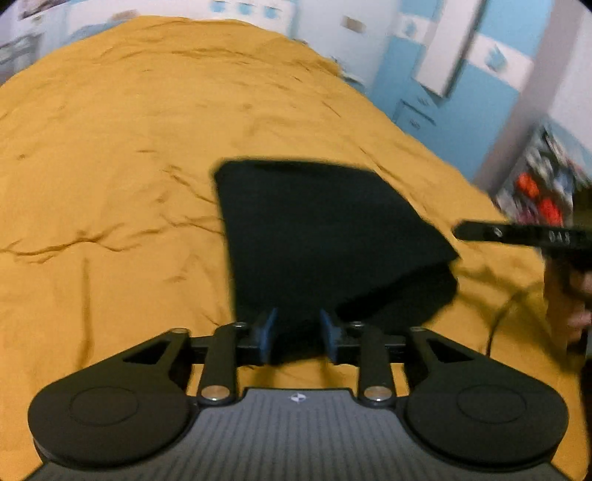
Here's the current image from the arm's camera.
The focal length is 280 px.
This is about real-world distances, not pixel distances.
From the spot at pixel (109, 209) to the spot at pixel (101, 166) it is 113 mm.
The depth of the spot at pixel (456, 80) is 1268 mm.
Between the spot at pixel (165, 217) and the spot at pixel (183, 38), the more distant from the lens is the spot at pixel (183, 38).
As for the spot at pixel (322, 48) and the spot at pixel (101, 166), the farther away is the spot at pixel (322, 48).
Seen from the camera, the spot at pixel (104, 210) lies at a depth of 256 mm.
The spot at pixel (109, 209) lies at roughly 258 mm from the camera.
